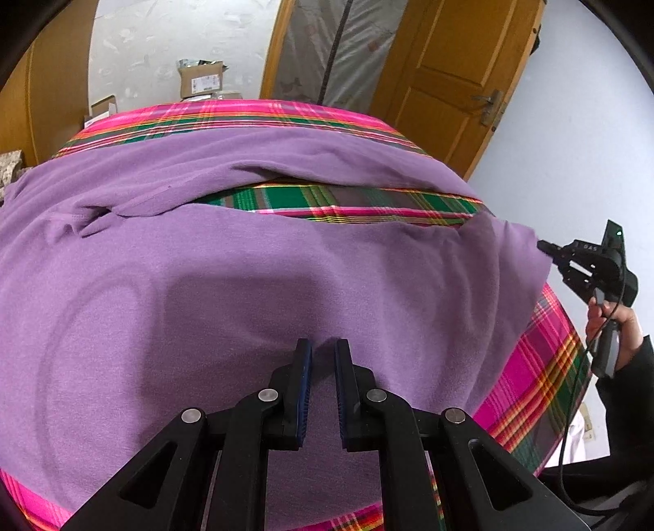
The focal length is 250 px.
Let me know the depth of the purple garment at pixel (245, 286). Roughly is fine. About 139 millimetres.
What's the as-the-crow-flies distance from point (491, 228) to the purple garment at pixel (245, 286)? Roughly is fine. About 251 millimetres.
how far between point (139, 428) and point (426, 306)
Roughly is fine. About 185 millimetres.
